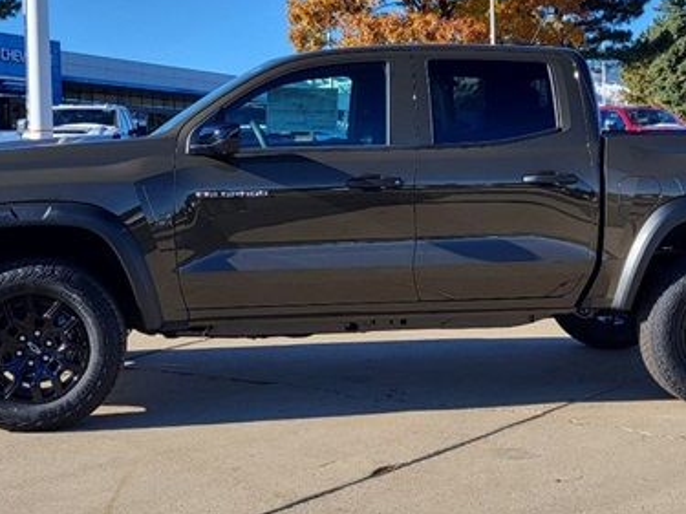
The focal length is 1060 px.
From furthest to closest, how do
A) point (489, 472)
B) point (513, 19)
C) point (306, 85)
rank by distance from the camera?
point (513, 19) > point (306, 85) > point (489, 472)

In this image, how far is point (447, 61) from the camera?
550cm

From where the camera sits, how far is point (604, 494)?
429 centimetres

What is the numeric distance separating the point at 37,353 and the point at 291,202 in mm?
1456

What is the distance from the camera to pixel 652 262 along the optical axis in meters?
5.61

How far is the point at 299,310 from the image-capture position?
5.31 metres

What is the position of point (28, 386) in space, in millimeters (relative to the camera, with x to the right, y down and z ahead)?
(-1544, 634, 5330)

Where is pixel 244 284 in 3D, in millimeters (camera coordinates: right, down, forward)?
(-483, 132, 5233)

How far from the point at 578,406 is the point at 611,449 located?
2.48 ft

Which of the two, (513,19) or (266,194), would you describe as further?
(513,19)

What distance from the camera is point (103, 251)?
5.38 meters

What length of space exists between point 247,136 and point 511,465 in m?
2.07

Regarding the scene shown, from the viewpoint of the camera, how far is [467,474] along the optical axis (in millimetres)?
4570

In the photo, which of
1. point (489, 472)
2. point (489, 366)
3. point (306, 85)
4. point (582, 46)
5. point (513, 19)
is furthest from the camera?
point (582, 46)

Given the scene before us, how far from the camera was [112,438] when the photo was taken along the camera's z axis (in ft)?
17.2

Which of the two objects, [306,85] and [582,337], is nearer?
[306,85]

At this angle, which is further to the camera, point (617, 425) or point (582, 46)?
point (582, 46)

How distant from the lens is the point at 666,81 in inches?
2299

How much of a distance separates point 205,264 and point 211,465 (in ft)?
3.26

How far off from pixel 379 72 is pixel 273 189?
2.84 feet

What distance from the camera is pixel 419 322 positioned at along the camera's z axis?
545cm

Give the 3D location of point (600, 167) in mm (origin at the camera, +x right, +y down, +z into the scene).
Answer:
(1322, -459, 5350)

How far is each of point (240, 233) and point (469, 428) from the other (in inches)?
58.5
